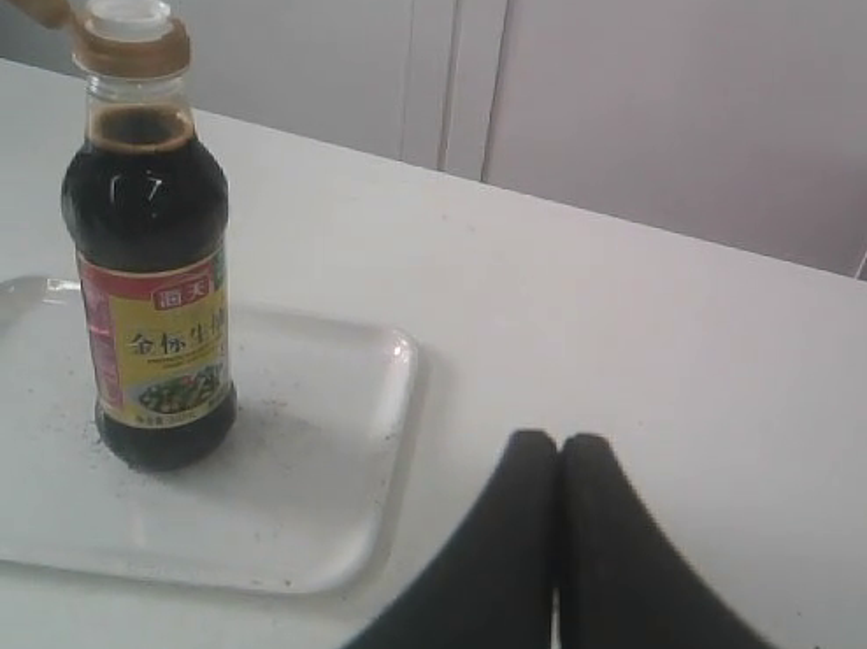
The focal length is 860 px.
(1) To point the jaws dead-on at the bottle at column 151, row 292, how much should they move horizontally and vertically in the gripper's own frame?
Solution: left 6.9 in / down 2.8 in
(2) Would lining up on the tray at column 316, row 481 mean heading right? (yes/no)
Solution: no
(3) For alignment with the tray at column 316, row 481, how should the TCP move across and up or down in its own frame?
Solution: left 4.9 in / down 7.7 in
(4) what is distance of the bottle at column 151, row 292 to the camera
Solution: 15.0 in
